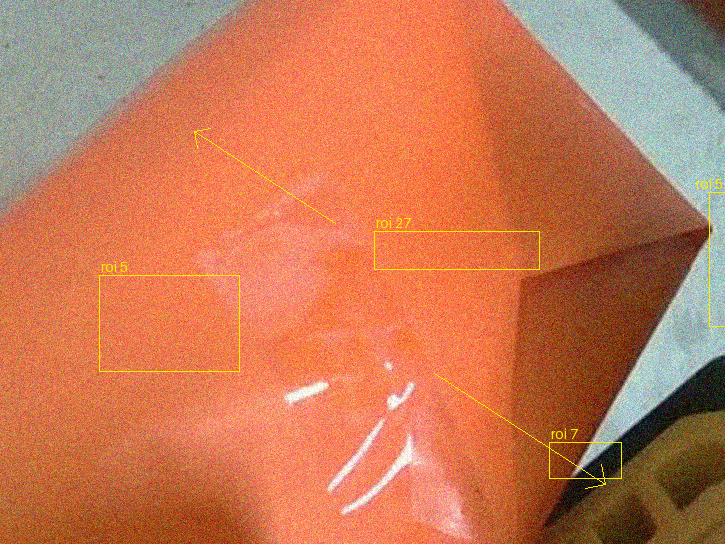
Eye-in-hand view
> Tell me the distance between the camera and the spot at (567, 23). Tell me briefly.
Roughly 392 millimeters.
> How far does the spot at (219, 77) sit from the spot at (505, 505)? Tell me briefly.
About 60 millimeters, straight-line.
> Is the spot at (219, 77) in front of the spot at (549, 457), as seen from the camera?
Yes
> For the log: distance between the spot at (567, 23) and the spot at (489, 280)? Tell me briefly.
Best guess: 302 millimeters.
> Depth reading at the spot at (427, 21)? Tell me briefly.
About 119 millimeters from the camera.
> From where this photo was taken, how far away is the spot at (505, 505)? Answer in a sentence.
The depth is 116 millimeters.
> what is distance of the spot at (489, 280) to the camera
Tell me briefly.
Somewhere near 116 millimeters.
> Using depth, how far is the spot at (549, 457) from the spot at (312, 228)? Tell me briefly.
Estimated: 47 millimeters.
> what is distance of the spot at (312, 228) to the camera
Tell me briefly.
100 millimeters.
